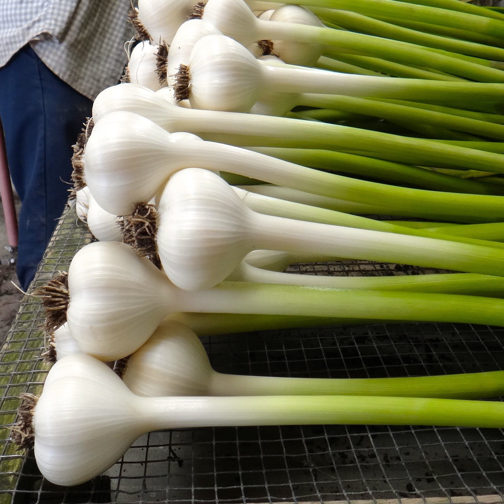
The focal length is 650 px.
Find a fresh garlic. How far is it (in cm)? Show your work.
Position in the image: (204, 327)
Edge pixels: (51, 342), (366, 322)
Span in pixels = √((366 − 51)² + (342 − 322)²) = 316 px
Physical span ≈ 17.1 cm
Depth = focal length × physical span / span in pixels = 650 × 17.1 / 316 = 35.2 cm
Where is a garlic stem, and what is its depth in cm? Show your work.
Position in the image: (330, 204)
Edge pixels: (235, 188), (487, 220)
Span in pixels = √((487 − 235)² + (220 − 188)²) = 254 px
Physical span ≈ 15.3 cm
Depth = focal length × physical span / span in pixels = 650 × 15.3 / 254 = 39.2 cm
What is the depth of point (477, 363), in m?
0.402
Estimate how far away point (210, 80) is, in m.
0.365
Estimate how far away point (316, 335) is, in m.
0.419
